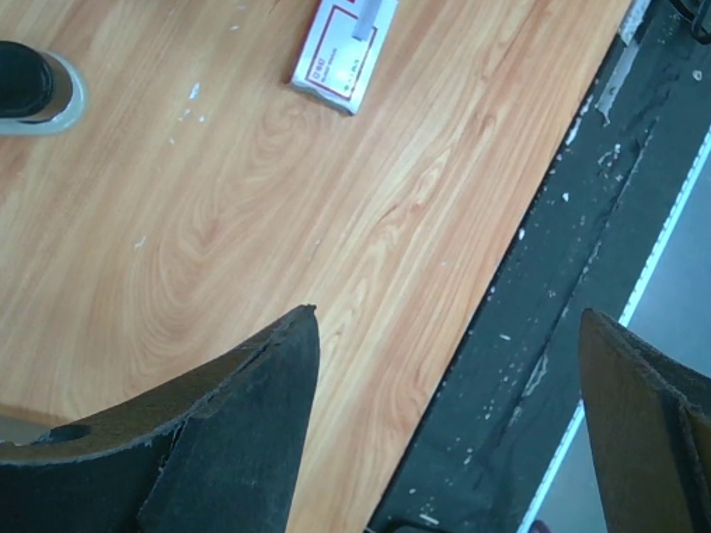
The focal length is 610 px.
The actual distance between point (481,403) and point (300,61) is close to 247 mm.
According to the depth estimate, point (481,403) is 409 mm from the camera.
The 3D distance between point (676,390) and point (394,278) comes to 287 mm.
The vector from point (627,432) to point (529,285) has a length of 313 mm.
